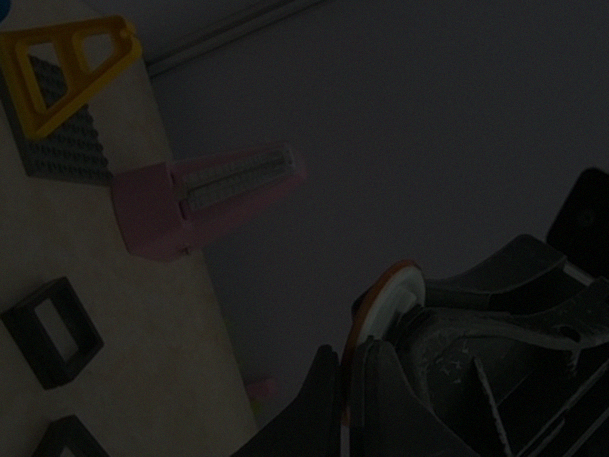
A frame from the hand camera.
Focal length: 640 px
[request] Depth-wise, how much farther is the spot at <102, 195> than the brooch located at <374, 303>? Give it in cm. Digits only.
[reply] 54.5
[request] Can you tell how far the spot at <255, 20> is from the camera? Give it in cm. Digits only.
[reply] 96.1
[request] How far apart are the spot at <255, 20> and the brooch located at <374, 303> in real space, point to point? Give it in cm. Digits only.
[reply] 87.1
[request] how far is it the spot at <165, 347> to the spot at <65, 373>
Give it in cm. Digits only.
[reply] 20.1
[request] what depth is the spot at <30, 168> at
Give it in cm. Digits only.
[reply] 59.3
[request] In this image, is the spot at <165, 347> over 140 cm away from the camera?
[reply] No.
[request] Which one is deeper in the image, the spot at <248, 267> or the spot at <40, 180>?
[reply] spot at <248, 267>
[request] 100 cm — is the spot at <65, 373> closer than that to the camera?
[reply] Yes.
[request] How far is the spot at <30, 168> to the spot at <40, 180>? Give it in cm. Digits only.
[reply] 1.7
